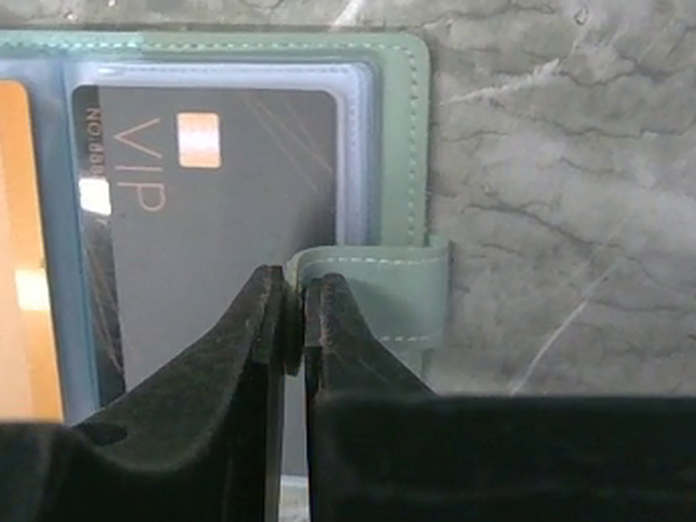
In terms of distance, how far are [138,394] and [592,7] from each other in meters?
0.11

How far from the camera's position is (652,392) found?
179mm

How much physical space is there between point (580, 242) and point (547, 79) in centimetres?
3.4

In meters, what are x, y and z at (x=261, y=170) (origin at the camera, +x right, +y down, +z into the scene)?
(-0.018, -0.019, 0.164)

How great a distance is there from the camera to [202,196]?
0.17m

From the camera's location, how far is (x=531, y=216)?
0.537 feet

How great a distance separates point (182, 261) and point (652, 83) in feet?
0.34

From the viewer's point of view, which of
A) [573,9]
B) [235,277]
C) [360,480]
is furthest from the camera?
[235,277]

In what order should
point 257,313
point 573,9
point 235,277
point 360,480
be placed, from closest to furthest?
point 360,480 < point 257,313 < point 573,9 < point 235,277

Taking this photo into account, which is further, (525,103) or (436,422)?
(525,103)

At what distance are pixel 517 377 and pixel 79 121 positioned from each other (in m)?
0.11

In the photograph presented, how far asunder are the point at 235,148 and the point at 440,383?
2.70 inches

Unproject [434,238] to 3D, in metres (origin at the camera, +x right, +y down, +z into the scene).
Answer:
(0.018, -0.005, 0.168)

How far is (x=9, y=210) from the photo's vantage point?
0.556 feet

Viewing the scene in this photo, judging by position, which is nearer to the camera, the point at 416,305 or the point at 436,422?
the point at 436,422

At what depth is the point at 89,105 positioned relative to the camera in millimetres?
162

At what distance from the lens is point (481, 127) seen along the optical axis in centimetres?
15.9

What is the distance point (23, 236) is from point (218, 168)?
4.7cm

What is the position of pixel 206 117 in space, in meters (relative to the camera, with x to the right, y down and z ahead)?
(-0.029, -0.030, 0.162)

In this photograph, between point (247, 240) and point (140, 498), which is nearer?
point (140, 498)

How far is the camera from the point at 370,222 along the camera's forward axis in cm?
16.5

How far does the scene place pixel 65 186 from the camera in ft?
0.55

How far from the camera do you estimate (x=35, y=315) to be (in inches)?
7.00
